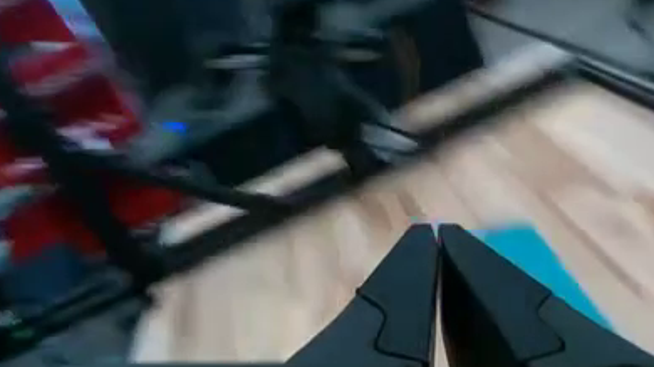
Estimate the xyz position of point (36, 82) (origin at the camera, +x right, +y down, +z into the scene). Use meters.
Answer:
(-1.174, -0.413, 2.328)

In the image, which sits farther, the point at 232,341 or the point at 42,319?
the point at 42,319

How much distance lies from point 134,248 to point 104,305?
0.335ft

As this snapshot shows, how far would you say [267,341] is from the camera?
0.633 meters

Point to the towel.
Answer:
(542, 265)

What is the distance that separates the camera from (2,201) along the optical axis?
2.235m

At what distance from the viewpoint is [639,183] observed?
1.811 ft

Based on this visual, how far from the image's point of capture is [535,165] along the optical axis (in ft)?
2.194

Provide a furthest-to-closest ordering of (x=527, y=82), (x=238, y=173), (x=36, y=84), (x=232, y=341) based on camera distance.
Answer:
(x=36, y=84) → (x=238, y=173) → (x=527, y=82) → (x=232, y=341)

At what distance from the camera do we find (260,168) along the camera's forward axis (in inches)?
52.55

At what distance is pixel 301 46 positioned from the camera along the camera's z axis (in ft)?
1.763

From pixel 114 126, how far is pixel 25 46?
1.503 ft

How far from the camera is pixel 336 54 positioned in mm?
581

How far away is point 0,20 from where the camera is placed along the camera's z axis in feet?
7.507

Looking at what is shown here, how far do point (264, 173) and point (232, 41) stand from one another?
2.716 feet

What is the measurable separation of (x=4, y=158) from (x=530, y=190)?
2438 mm

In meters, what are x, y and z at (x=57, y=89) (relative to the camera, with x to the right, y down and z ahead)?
(-1.104, -0.393, 2.363)

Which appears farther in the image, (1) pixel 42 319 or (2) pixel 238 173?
(2) pixel 238 173
